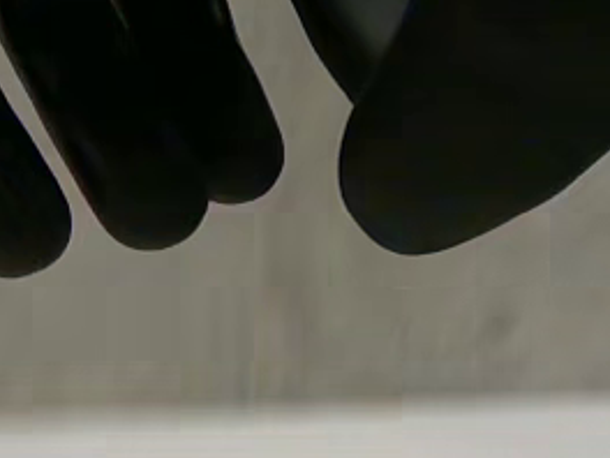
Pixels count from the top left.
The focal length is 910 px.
Input: From where this photo was taken, how far away is point (588, 362), in inches?
Output: About 31.6 in.
Input: Compared with point (525, 362), is point (121, 449) farther from the camera?
Output: No.
Input: Give the 3D distance separating point (174, 401) and point (153, 415). Use inches.
Output: Looks like 0.8 in.
Input: What's the distance to point (8, 362) from the camera position, in inches?
Output: About 26.7 in from the camera.
Input: Depth estimate for point (583, 408), please. Use inches.
Output: The depth is 30.6 in.
Input: Can you tell how far point (153, 415) is from the camera, in inches?
Output: Point (153, 415) sits about 27.8 in away.
